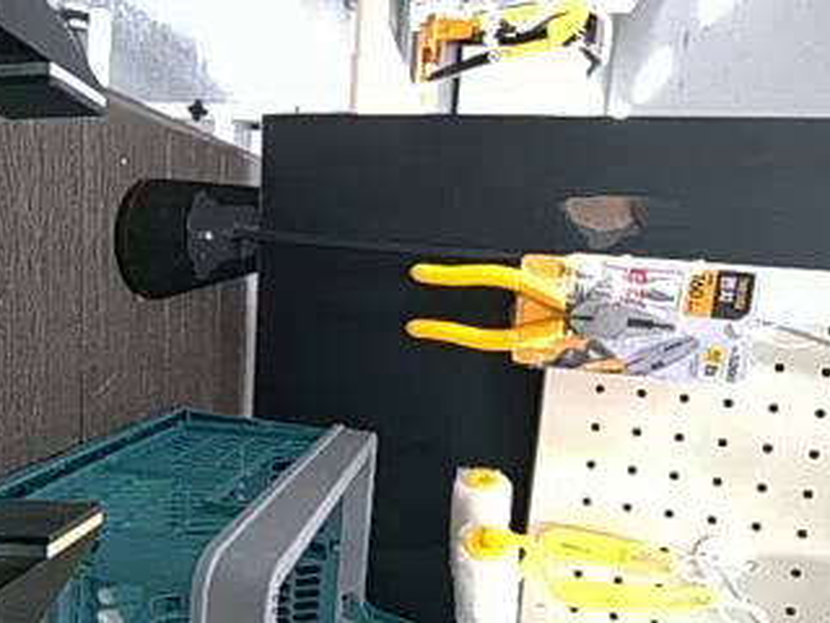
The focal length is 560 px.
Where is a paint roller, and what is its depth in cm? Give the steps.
Pixel: (486, 572)
Endpoints: (450, 545), (520, 545)
Span in the image = 520 - 450 = 70 px
Real span ~ 4.5 cm
Distance from the camera = focal length * real span / span in the image = 560 * 4.5 / 70 = 36.0 cm
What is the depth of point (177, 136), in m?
0.395
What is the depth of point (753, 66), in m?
1.924
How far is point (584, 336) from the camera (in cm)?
34.4
